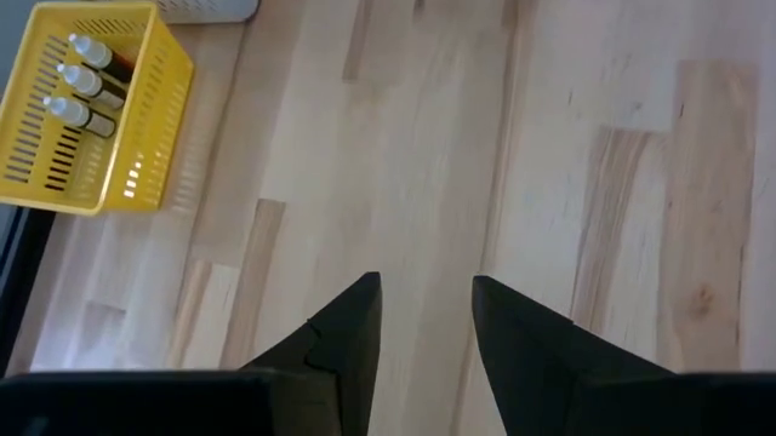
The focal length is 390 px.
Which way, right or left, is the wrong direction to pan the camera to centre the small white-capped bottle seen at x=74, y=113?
Right
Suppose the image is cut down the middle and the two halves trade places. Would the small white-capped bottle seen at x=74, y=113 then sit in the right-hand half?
Yes
